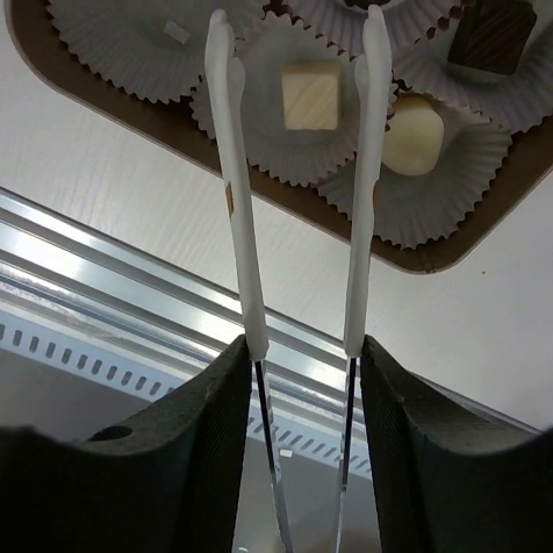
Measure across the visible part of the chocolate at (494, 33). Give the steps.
Real size ≈ 2.7 cm
Opposite edges: (460, 22), (525, 44)
Apparent size = √((525 − 460)² + (44 − 22)²) = 69 px
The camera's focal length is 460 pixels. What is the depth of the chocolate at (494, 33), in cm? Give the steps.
Depth = focal length × real size / apparent size = 460 × 2.7 / 69 = 18.0 cm
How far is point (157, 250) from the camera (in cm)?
26.2
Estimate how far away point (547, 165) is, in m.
0.166
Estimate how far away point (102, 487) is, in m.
0.046
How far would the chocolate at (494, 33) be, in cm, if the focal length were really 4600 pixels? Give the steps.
Depth = focal length × real size / apparent size = 4600 × 2.7 / 69 = 180.0 cm
